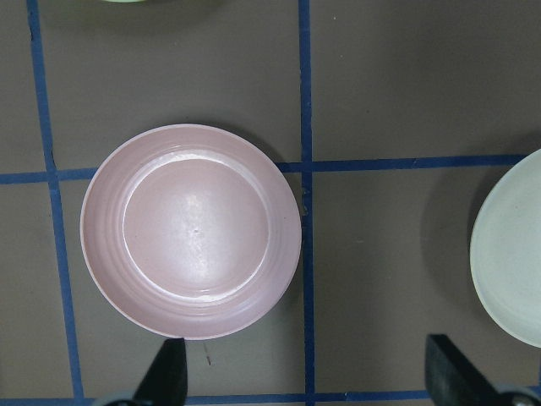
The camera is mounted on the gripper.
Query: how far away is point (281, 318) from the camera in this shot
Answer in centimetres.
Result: roughly 39.9 centimetres
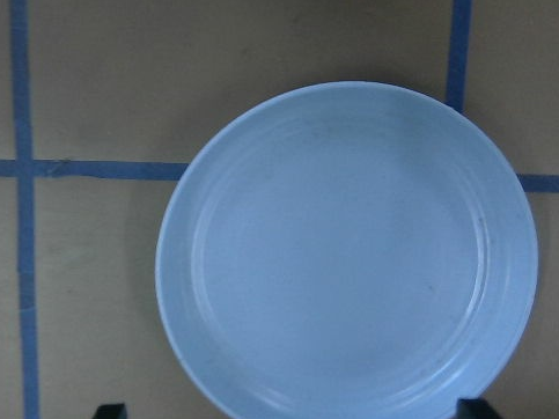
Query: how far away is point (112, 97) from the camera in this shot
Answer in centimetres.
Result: roughly 29.6 centimetres
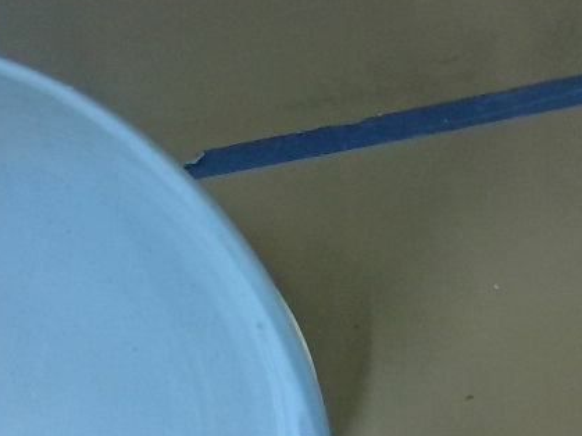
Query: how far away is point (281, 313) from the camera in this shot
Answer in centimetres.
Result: roughly 20.1 centimetres
